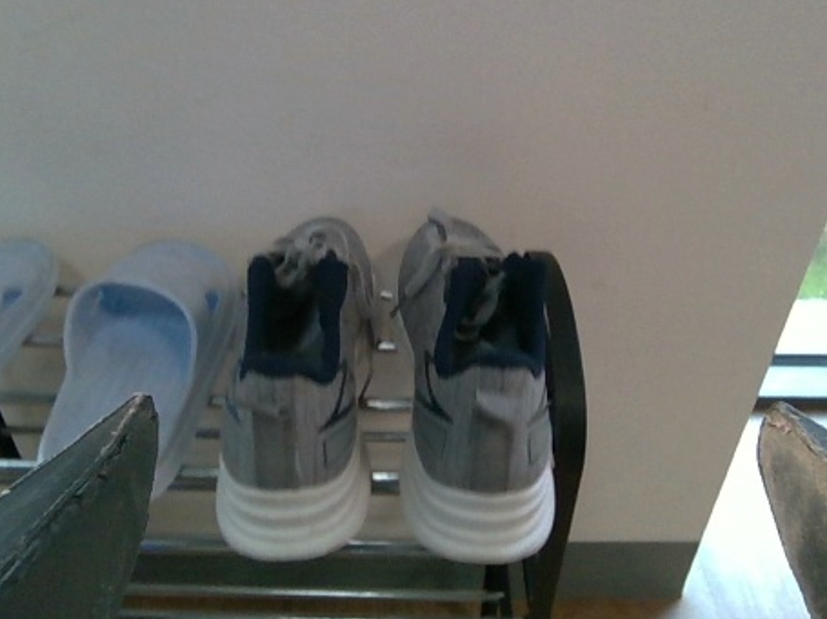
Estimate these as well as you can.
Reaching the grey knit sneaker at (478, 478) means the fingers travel 28 mm right, 190 mm down and 167 mm forward.
